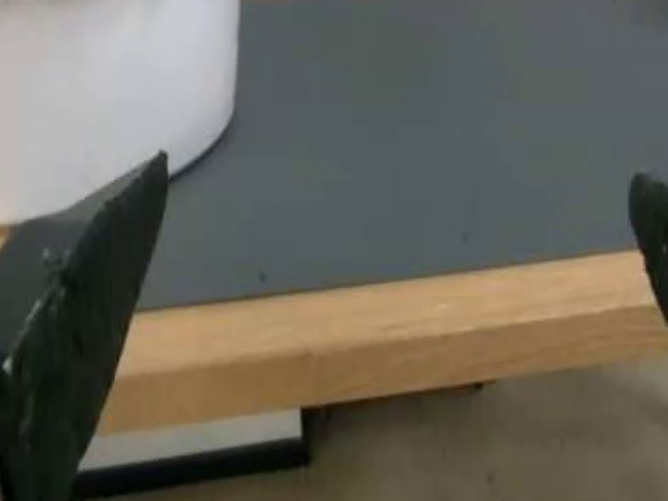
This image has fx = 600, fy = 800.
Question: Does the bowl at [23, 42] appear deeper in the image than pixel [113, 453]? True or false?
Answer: False.

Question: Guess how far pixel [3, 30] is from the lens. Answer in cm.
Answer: Looks like 24 cm.

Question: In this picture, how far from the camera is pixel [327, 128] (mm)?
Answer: Depth: 360 mm.

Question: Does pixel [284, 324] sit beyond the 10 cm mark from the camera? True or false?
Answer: True.

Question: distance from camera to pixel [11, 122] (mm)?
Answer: 266 mm or so.

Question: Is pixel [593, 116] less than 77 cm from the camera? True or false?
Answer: True.

